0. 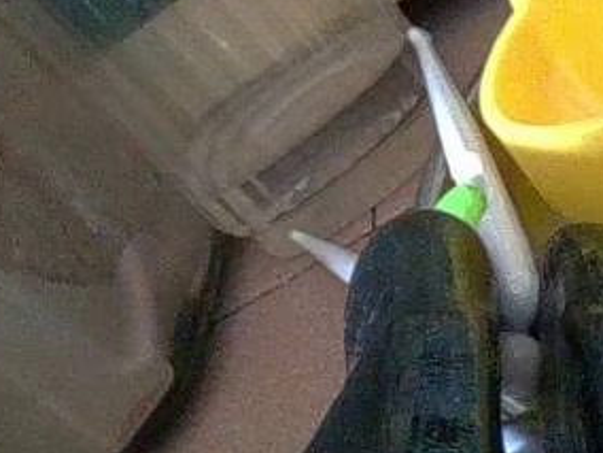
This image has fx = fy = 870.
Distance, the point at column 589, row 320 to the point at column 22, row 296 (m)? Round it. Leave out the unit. 0.16
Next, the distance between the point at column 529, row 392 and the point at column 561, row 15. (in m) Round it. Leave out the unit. 0.08
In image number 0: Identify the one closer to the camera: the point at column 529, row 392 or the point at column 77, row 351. point at column 529, row 392
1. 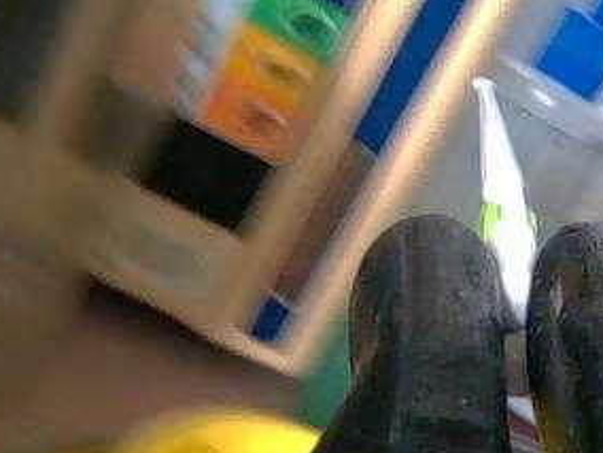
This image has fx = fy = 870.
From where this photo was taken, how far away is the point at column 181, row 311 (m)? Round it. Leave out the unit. 0.34
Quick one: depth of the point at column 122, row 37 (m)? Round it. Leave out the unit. 0.28
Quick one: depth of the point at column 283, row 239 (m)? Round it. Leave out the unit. 0.33
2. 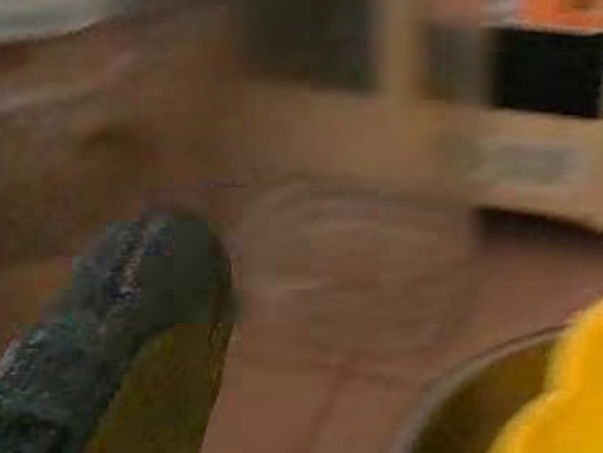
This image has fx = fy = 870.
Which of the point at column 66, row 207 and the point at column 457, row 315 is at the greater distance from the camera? point at column 457, row 315
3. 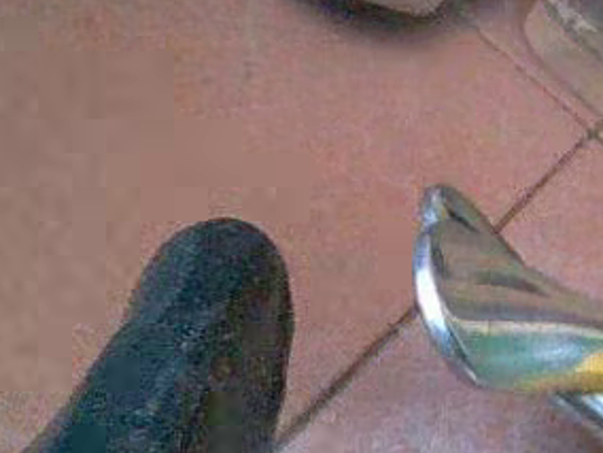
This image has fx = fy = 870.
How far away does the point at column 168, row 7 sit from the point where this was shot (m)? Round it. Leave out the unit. 0.20
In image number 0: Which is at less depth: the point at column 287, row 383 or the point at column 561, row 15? point at column 561, row 15
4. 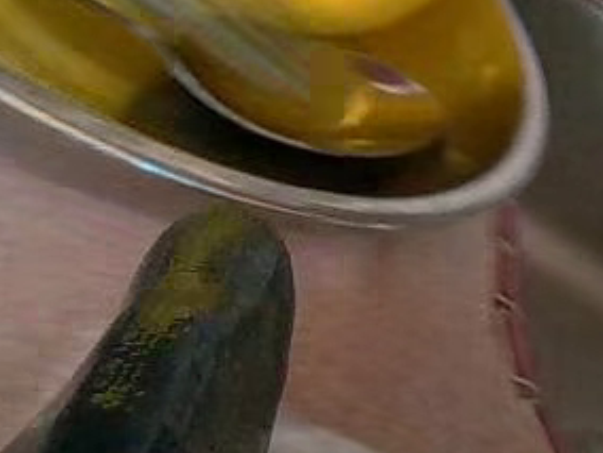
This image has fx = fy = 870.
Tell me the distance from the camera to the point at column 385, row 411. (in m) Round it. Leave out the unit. 0.15
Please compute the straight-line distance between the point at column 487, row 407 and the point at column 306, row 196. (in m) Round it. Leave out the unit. 0.06
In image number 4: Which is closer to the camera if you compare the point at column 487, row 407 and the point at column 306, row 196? point at column 306, row 196
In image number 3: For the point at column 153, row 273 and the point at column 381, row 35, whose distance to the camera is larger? point at column 381, row 35
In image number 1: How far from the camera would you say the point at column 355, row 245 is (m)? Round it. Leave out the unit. 0.33
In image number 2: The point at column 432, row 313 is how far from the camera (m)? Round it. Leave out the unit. 0.30
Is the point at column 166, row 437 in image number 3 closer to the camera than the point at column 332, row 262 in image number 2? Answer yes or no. yes
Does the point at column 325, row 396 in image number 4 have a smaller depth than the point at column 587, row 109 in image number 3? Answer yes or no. yes
